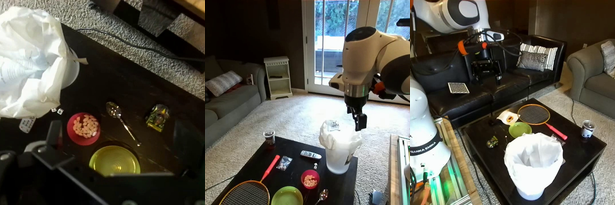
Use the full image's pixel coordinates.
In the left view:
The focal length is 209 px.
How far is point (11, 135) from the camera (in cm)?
88.7
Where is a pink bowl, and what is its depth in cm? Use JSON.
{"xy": [84, 128], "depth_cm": 79.4}
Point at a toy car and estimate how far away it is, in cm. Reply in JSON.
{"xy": [158, 118], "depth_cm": 70.6}
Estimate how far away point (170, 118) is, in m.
0.710
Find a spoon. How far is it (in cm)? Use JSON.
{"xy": [123, 122], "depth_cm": 75.3}
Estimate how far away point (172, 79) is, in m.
1.101
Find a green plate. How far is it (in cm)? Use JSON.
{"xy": [114, 159], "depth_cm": 78.4}
